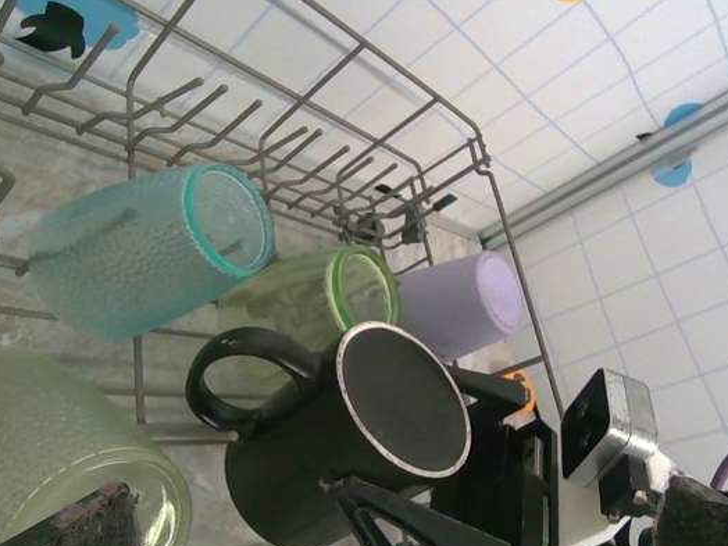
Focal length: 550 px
Input: How much lateral travel brings the tool tip in line with the teal tumbler near 157,252? Report lengths in cm. Reply in plain English.
Output: From here, 10.3cm to the left.
Input: hand lined up w/ the black mug to within 3cm?
Output: No
Input: Check whether the end effector's approach axis comes within 3cm of the pale green tumbler near 310,295.
Output: No
Input: Gripper pointing at the lavender tumbler near 464,300 with under 5cm of offset from its axis?
Output: No
Input: Compute the distance along the gripper's forward axis from the finger tips to the lavender tumbler near 464,300. Report lengths in cm. Reply in plain English.
Output: The lavender tumbler near 464,300 is 25.5cm ahead.
